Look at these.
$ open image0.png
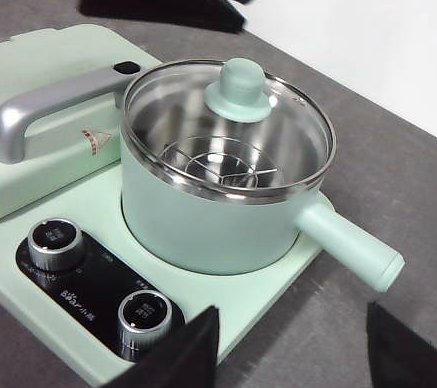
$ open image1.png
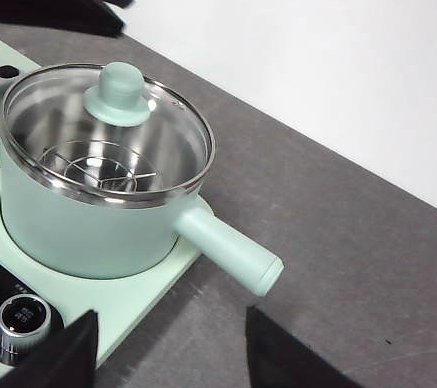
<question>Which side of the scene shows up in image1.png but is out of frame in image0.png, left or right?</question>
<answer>right</answer>
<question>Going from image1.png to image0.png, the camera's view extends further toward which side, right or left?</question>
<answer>left</answer>
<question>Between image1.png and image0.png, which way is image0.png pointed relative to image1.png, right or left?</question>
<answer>left</answer>
